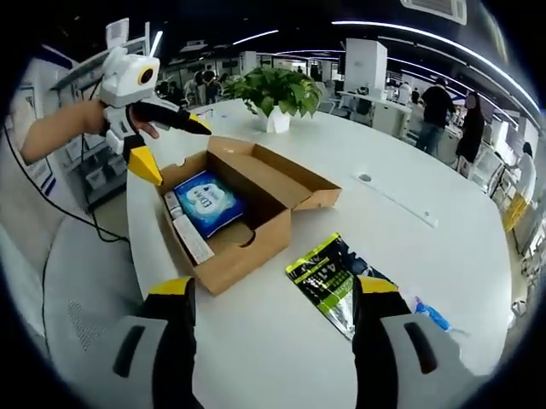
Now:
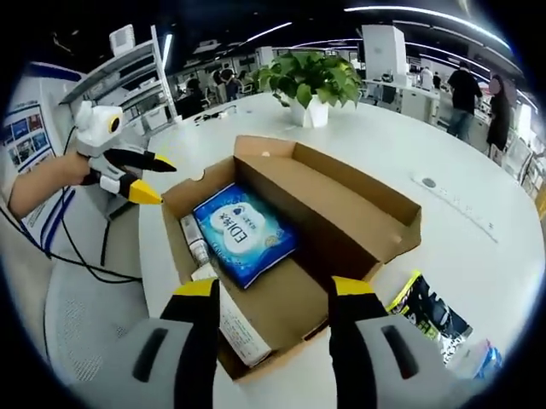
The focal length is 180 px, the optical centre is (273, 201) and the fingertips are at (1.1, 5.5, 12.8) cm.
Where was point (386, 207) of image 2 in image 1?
[310, 186]
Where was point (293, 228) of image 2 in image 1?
[243, 199]
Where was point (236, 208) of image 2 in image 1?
[206, 187]
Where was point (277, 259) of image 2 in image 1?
[231, 219]
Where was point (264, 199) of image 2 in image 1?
[226, 182]
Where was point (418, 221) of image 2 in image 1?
[331, 194]
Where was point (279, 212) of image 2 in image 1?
[235, 190]
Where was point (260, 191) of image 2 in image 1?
[224, 176]
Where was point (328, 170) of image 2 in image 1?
[276, 165]
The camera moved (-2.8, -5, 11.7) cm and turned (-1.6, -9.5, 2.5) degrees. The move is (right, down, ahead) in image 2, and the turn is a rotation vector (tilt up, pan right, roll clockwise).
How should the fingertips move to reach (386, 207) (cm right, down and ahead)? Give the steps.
Same point in image 1: (310, 186)
Lens distortion: too large to triangulate
Depth: about 25.3 cm
Right of the camera: about 18.7 cm
Down from the camera: about 1.0 cm
Offset = (right, down, depth) - fingertips = (18.7, 1.0, 25.3) - (1.1, 5.5, 12.8) = (17.6, -4.5, 12.5) cm
Between the fingers? no
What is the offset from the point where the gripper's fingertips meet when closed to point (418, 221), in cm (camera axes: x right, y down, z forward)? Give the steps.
Same point in image 1: (331, 194)
Lens distortion: too large to triangulate
Depth: about 15.5 cm
Right of the camera: about 16.6 cm
Down from the camera: about 2.4 cm
Offset = (right, down, depth) - fingertips = (16.6, 2.4, 15.5) - (1.1, 5.5, 12.8) = (15.5, -3.1, 2.7) cm
Between the fingers? no
